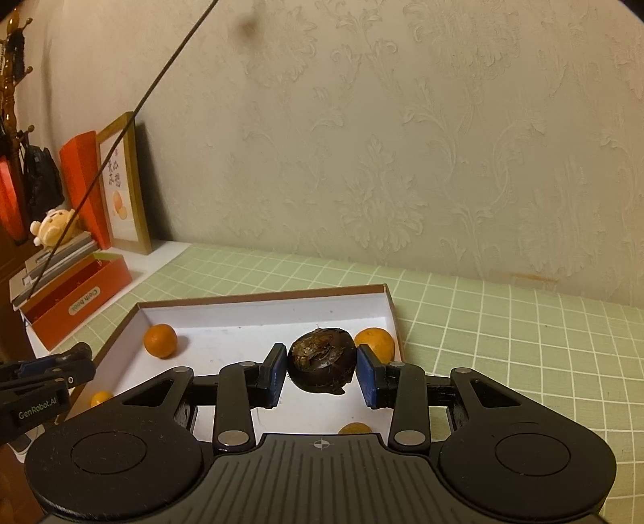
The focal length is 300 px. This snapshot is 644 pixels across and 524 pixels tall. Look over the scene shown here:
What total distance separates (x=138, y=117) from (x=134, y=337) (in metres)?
0.537

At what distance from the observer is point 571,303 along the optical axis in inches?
11.55

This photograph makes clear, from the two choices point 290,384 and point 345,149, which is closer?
point 290,384

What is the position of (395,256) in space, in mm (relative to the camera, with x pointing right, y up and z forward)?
(111, 31, 443)

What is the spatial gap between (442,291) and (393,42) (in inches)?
12.81

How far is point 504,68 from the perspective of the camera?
0.238 m

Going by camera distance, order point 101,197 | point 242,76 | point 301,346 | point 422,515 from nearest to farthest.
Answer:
point 422,515 < point 301,346 < point 242,76 < point 101,197

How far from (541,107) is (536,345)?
27.3cm

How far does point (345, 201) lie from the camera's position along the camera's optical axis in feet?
1.432

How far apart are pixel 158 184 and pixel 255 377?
2.267ft

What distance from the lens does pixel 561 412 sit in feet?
0.606

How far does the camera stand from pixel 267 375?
0.100 metres

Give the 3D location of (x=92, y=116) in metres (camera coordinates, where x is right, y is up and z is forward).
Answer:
(-0.719, 0.505, 0.636)

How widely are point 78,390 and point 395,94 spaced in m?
0.510

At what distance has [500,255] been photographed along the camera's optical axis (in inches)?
14.24

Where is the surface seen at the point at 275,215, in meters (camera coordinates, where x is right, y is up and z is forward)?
(-0.080, 0.106, 0.511)

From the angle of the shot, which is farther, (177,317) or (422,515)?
(177,317)

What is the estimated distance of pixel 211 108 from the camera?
0.452 metres

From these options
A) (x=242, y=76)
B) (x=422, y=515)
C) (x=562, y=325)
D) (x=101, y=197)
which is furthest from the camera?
(x=101, y=197)

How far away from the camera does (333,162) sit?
1.351 feet

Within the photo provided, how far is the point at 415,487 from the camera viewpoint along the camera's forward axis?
0.141 feet

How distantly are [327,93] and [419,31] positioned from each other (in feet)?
0.513

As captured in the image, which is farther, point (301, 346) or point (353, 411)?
point (353, 411)
